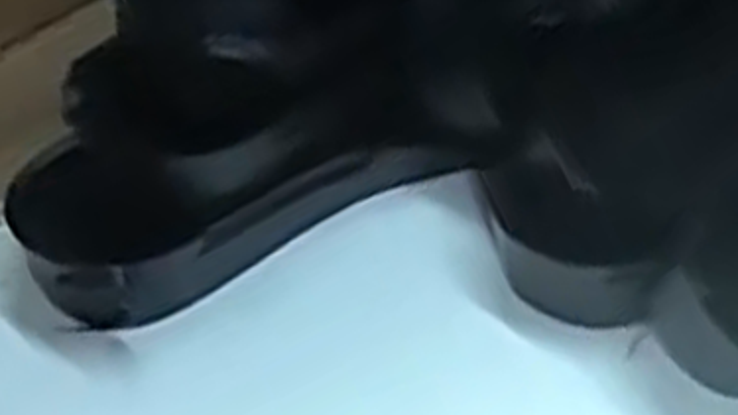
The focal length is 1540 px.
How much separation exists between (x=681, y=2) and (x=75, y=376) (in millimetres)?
253

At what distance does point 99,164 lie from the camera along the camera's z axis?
1.760 feet

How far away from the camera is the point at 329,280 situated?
56.6 cm

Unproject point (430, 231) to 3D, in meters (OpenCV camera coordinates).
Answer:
(0.023, 0.009, 0.578)

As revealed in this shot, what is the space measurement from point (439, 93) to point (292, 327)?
0.100 metres

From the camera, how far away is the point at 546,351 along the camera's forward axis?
545mm

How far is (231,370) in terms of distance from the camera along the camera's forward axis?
0.545 m

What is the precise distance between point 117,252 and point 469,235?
0.430 feet

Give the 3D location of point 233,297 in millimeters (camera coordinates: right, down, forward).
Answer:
(-48, 32, 564)

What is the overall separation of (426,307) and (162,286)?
0.093 meters

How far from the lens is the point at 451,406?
0.533 m

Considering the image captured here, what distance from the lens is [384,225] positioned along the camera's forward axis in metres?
0.580

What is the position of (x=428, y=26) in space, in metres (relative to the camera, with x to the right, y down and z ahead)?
(0.021, -0.066, 0.558)

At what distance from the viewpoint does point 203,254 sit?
546 millimetres

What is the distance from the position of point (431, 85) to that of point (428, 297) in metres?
0.077

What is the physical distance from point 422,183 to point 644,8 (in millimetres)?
109

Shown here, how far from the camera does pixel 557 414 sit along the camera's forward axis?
52.8 centimetres

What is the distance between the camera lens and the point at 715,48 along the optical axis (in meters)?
0.573
